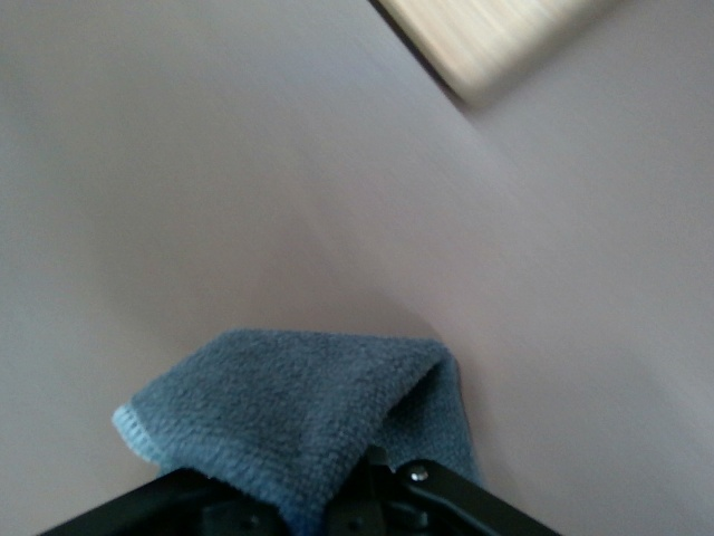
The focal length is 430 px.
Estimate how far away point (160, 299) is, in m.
0.196
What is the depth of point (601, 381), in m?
0.146
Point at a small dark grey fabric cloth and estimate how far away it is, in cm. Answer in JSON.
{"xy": [273, 413], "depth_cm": 10.8}
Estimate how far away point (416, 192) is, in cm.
16.1
